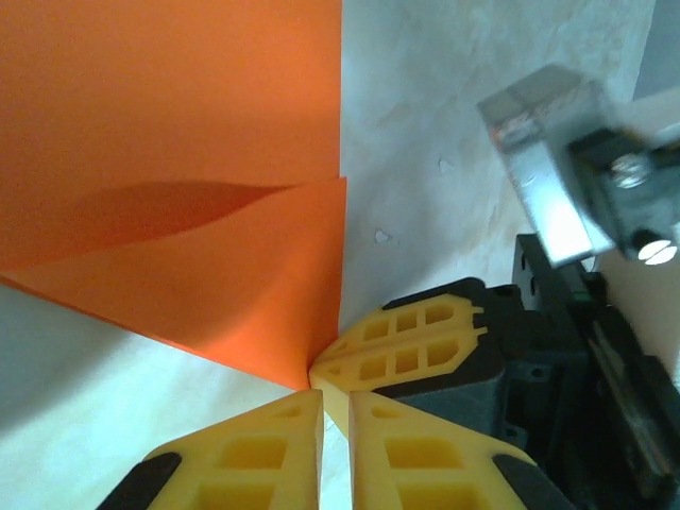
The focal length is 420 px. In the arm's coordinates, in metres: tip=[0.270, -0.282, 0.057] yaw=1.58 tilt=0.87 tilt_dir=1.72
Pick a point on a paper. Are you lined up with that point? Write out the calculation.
Paper: at (180, 160)
Spot straight below the gripper: (224, 345)
Offset right in the picture ≈ -0.007 m
Offset up in the picture ≈ 0.052 m
Picture right, in the arm's axes = (cos(yaw), sin(yaw)) = (cos(1.58), sin(1.58)) = (-0.009, 1.000)
Picture up, in the arm's axes = (-sin(yaw), cos(yaw)) = (-1.000, -0.009)
Move = offset right * picture right + offset up * picture up = -0.007 * (-0.009, 1.000) + 0.052 * (-1.000, -0.009) = (-0.052, -0.007) m
Target = tip + move = (0.270, -0.282) + (-0.052, -0.007) = (0.218, -0.289) m
Length of the move = sqrt((-0.052)^2 + (-0.007)^2) = 0.052 m
Lined up (within 0.02 m)? 0.052 >= 0.02, so no
